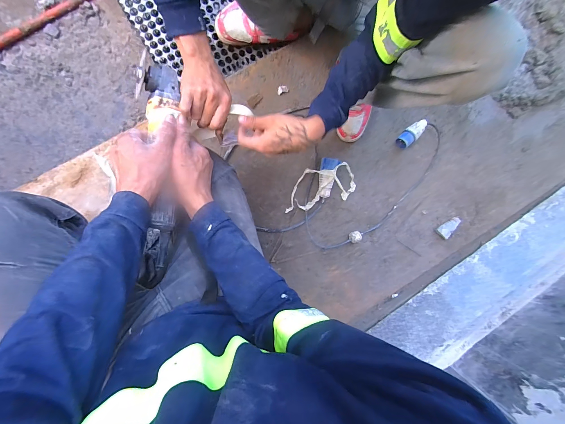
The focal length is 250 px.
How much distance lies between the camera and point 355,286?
0.858 metres

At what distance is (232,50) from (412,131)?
603mm

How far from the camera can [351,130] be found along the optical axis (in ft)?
2.468

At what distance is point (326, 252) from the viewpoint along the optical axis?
840mm

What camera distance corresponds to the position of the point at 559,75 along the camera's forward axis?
88.7 centimetres

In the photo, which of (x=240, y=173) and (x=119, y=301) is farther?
(x=240, y=173)

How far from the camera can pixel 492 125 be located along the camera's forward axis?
0.916 metres

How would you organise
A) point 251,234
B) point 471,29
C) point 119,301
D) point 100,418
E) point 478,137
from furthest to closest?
point 478,137, point 251,234, point 471,29, point 119,301, point 100,418

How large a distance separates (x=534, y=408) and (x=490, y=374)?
10.3 centimetres

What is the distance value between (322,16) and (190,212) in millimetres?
491

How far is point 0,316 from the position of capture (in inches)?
10.94

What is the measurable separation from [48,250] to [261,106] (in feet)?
1.894

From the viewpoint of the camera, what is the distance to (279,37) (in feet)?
2.245

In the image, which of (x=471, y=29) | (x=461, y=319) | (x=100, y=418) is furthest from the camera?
(x=461, y=319)

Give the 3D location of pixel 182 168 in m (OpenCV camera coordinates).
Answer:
(-0.155, -0.068, 0.391)

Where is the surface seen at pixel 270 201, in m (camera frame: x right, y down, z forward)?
(-0.037, -0.031, 0.789)

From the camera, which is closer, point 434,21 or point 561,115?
point 434,21

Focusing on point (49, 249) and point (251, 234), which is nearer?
point (49, 249)

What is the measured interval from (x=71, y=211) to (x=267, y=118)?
0.314 metres

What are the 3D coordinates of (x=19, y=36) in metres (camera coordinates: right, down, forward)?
(-0.769, -0.514, 0.737)

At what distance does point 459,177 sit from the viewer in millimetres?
908

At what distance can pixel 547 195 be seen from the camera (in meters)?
0.970

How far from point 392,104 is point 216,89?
369 millimetres
